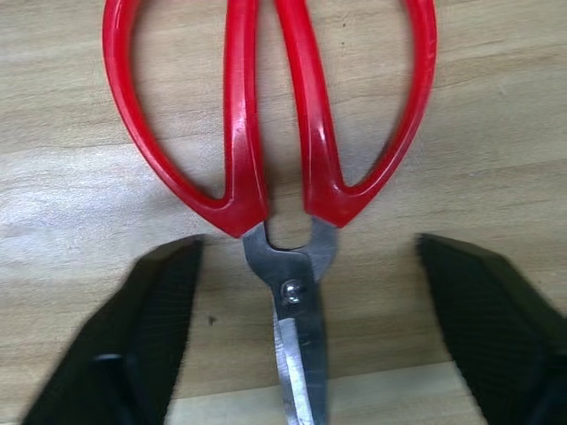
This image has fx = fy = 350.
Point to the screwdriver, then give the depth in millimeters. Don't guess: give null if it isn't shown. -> null
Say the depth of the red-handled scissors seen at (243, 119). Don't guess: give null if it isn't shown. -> 95 millimeters.
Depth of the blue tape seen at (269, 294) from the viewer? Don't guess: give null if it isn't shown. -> null
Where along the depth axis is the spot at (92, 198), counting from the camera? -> 104 millimeters.
